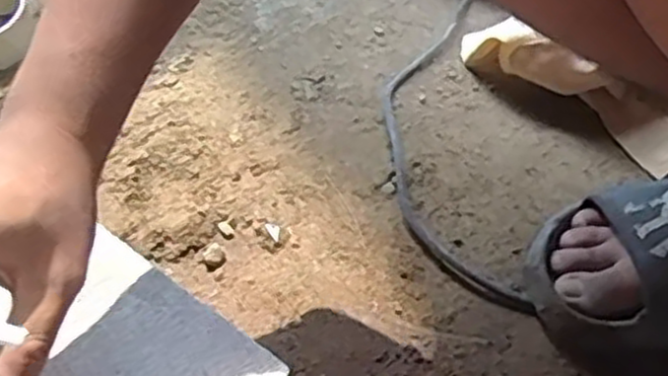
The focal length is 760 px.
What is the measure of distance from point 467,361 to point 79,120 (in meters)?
0.316

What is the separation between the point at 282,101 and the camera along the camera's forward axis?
68.7 cm

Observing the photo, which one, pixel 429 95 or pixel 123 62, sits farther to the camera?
pixel 429 95

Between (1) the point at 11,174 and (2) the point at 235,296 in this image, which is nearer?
(1) the point at 11,174

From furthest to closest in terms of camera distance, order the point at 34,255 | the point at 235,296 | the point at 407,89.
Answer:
the point at 407,89 > the point at 235,296 > the point at 34,255

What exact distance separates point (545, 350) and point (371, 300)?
0.125 meters

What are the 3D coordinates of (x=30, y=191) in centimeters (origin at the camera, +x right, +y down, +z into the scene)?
(-13.0, 0.2, 32.1)

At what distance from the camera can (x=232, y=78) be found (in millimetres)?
701

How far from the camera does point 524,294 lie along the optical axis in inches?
22.44

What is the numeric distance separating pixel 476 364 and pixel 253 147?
0.256 metres

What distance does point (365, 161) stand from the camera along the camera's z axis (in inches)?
25.39

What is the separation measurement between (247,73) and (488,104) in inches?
8.78

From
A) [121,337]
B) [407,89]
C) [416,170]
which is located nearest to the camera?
[121,337]

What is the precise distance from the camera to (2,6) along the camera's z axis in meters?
0.739

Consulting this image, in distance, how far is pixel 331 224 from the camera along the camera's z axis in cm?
60.2

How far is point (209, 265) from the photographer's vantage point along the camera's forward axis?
22.52 inches

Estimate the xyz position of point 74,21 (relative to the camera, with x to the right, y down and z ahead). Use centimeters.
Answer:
(-12.3, -7.9, 35.3)

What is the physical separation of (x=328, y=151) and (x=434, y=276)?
14.6 centimetres

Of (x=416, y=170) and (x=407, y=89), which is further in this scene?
(x=407, y=89)

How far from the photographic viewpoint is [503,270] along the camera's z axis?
1.923 feet

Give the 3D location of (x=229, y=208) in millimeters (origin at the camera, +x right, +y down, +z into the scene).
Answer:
(-84, 16, 604)

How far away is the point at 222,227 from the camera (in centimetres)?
59.2

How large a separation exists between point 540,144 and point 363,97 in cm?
16.1
